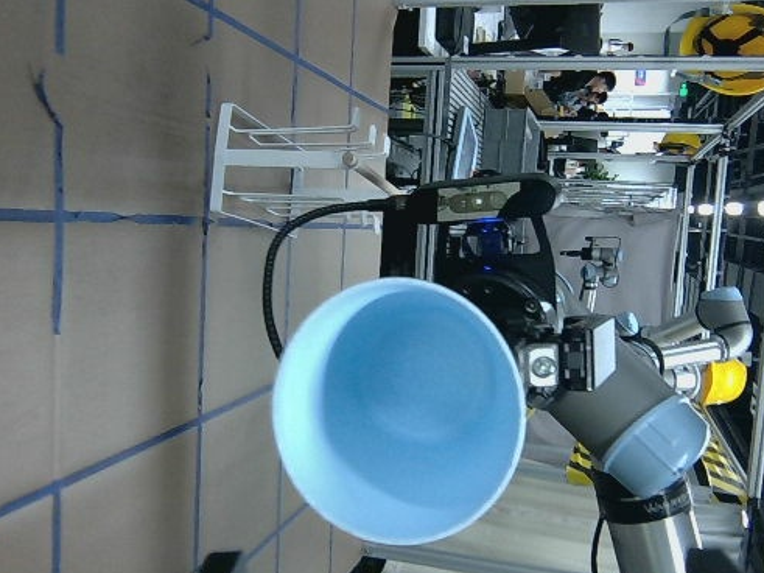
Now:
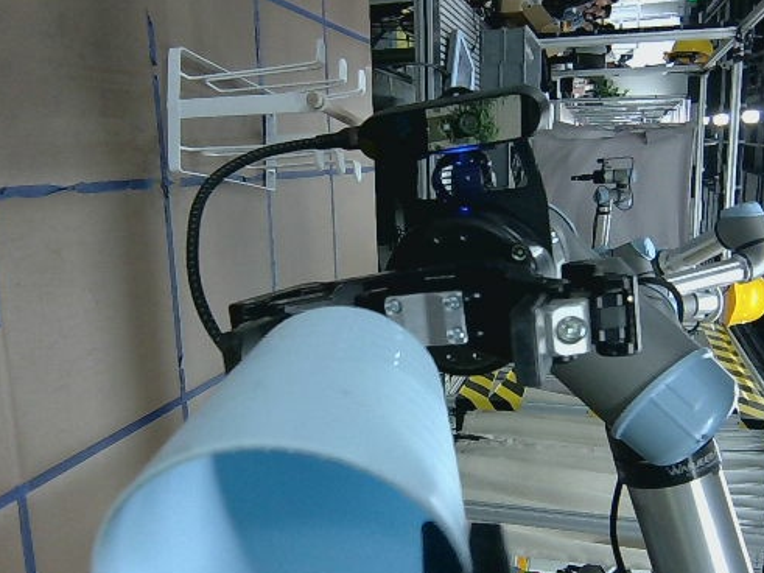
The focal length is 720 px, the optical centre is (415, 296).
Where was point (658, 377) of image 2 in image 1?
[642, 416]
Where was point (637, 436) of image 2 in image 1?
[621, 469]
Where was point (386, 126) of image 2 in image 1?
moved
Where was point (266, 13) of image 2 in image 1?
[304, 79]
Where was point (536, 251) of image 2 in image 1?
moved
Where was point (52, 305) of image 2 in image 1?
[103, 320]
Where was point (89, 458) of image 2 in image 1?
[116, 464]
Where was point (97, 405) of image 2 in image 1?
[128, 416]
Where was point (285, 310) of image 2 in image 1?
moved
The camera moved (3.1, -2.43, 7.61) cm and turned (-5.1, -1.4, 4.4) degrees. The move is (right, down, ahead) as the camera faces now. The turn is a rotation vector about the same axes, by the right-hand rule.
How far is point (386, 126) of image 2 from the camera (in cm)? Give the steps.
In image 1: it moved, so can't triangulate
Depth ≈ 32.1 cm
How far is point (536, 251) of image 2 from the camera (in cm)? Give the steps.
In image 1: it moved, so can't triangulate
Depth ≈ 30.7 cm
